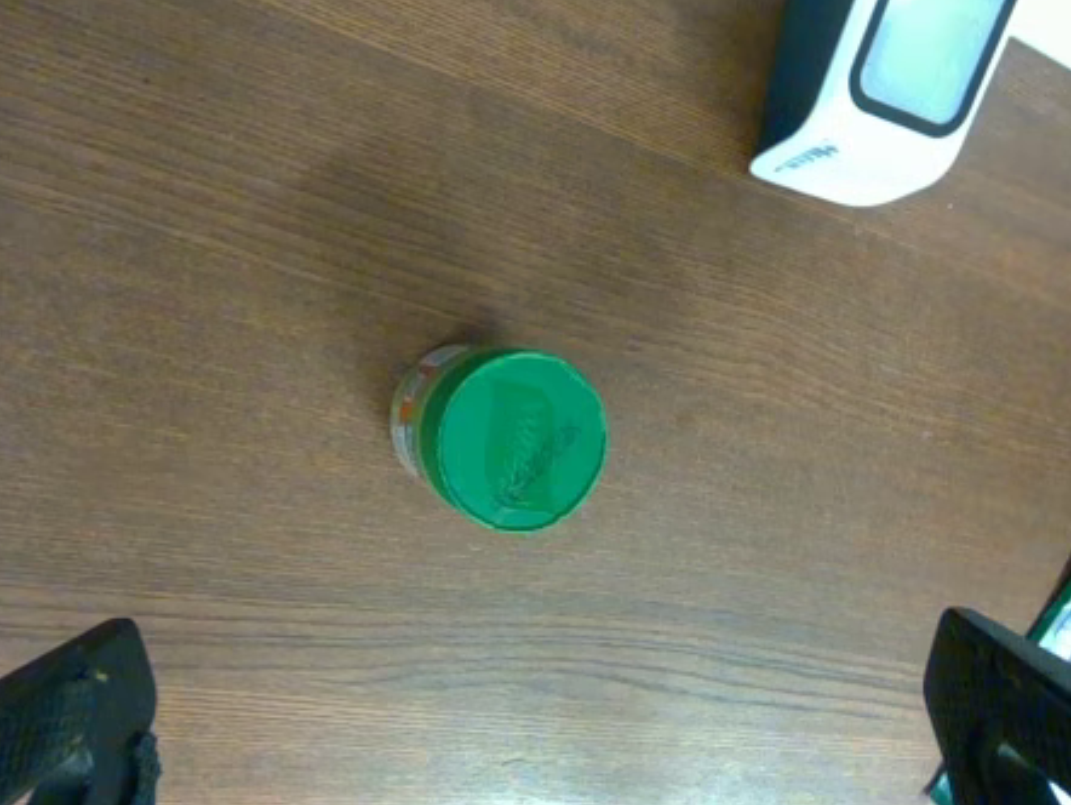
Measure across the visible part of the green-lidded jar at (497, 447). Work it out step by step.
Actual span ≈ 6.3 cm
Endpoints: (491, 526), (505, 350)
Span in pixels = √((505 − 491)² + (526 − 350)²) = 177 px
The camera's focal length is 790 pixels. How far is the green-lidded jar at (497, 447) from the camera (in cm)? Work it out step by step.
Distance = focal length × actual span ÷ span in pixels = 790 × 6.3 ÷ 177 = 28.1 cm
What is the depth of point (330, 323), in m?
0.333
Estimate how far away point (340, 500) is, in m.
0.339
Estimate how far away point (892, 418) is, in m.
0.459
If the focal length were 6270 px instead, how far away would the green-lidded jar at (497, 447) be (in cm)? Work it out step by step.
Distance = focal length × actual span ÷ span in pixels = 6270 × 6.3 ÷ 177 = 223.2 cm
